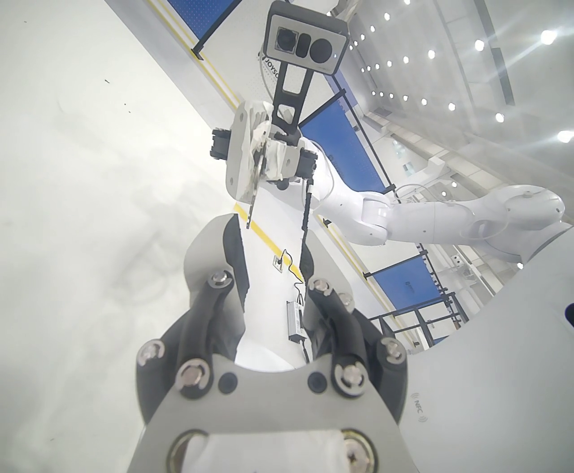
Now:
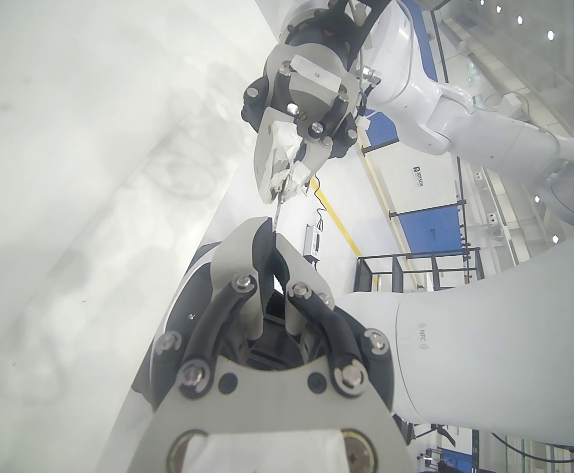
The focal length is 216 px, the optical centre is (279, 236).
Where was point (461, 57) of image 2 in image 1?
[385, 138]
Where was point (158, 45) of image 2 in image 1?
[130, 178]
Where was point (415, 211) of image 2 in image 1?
[386, 268]
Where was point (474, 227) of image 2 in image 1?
[444, 271]
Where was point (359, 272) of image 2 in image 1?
hidden
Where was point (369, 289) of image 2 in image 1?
hidden
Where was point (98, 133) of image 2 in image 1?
[71, 262]
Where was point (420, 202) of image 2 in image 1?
[388, 258]
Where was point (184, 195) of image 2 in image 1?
[154, 306]
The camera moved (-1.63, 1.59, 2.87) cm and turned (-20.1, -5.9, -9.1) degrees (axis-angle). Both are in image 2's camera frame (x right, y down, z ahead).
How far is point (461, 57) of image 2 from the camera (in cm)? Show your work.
In image 1: (385, 138)
Lens distortion: too large to triangulate
Depth ≈ 394.4 cm
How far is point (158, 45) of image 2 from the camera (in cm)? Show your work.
In image 1: (130, 178)
Lens distortion: too large to triangulate
Depth ≈ 25.0 cm
